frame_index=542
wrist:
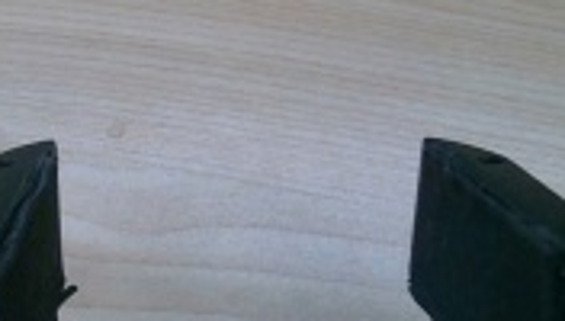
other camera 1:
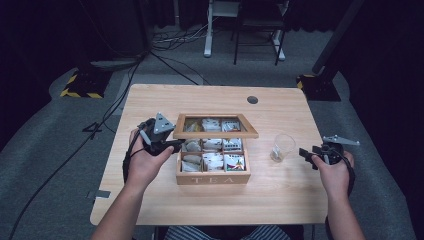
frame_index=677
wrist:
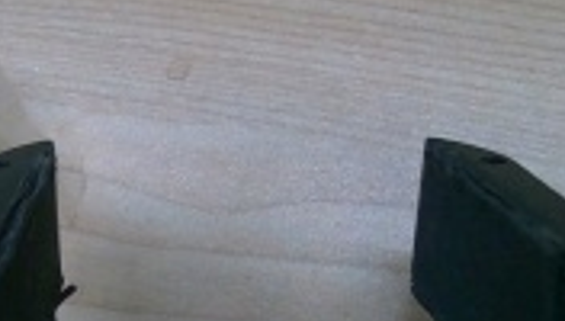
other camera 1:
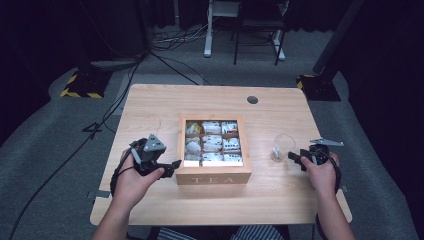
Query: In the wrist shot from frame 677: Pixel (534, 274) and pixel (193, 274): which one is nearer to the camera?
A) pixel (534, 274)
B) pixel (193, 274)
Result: A
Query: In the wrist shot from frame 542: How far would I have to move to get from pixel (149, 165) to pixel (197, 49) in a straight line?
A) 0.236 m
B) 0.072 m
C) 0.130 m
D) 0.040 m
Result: D
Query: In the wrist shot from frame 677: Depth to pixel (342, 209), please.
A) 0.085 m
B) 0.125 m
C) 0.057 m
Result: B
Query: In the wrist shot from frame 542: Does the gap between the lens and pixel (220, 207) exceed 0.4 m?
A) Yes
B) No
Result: B
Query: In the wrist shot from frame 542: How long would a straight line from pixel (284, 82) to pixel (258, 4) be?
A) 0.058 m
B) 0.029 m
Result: B
